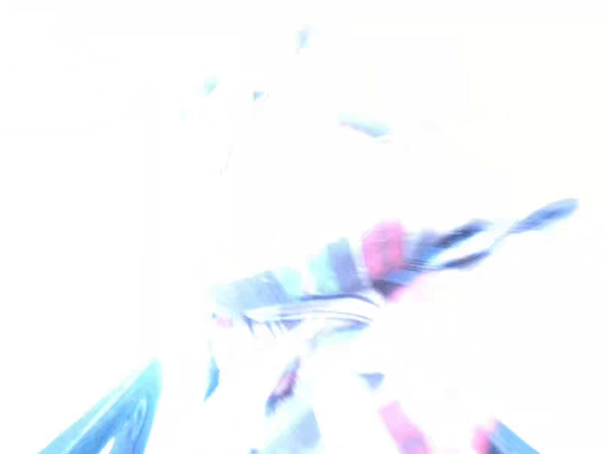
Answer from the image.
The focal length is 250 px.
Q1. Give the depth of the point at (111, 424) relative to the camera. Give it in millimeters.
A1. That's 66mm.

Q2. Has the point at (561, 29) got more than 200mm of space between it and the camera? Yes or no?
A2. yes

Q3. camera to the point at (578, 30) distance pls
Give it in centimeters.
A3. About 23.8cm from the camera.

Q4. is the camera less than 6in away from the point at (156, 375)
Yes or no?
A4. yes

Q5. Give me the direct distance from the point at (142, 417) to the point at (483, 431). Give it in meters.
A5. Best guess: 0.098m.

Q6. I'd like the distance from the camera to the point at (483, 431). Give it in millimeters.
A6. Its depth is about 65mm.

